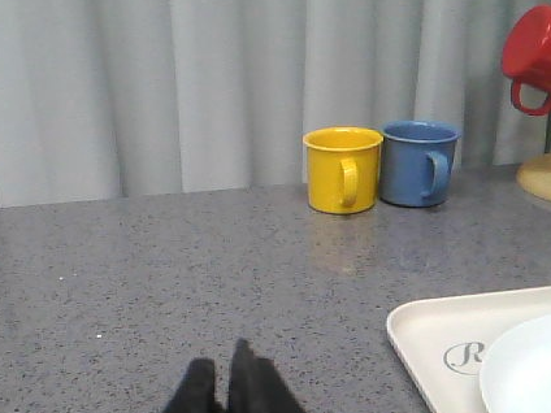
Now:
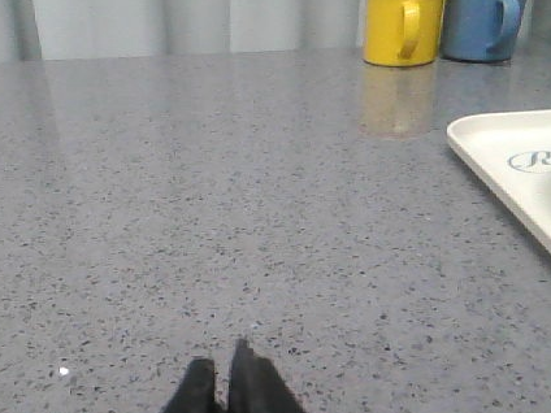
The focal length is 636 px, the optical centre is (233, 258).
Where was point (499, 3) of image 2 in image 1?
[430, 159]
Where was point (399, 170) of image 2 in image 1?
[344, 370]
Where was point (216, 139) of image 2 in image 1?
[171, 326]
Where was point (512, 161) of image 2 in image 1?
[447, 357]
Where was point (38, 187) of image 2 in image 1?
out of view
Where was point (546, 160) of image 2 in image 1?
[478, 355]
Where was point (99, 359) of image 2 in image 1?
out of view
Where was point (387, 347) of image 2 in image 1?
out of view
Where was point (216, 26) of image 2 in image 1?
[168, 169]
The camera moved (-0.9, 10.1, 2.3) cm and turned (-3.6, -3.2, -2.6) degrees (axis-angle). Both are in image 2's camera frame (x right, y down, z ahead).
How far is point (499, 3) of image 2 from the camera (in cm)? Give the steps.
Match in image 1: (430, 159)
Lens distortion: small
Without the rotation = (430, 159) rotated by (3.6, 3.2, 2.6) degrees = (478, 125)
Shift in y = 125 - 3 = 122 px
Pixels from centre = 125 - 258 = -133 px
Depth = (focal length × move down - pixels from centre × move ahead) / shift = (636 × 10.1 - (-133) × 2.3) / 122 = (6423.6 - (-305.9)) / 122 = 6729.5 / 122 = 55.2 cm
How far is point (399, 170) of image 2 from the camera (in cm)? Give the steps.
Match in image 1: (344, 370)
Lens distortion: small
Without the rotation = (344, 370) rotated by (3.6, 3.2, 2.6) degrees = (375, 336)
Shift in y = 336 - 170 = 166 px
Pixels from centre = 336 - 258 = 78 px
Depth = (focal length × move down - pixels from centre × move ahead) / shift = (636 × 10.1 - 78 × 2.3) / 166 = (6423.6 - 179.4) / 166 = 6244.2 / 166 = 37.6 cm
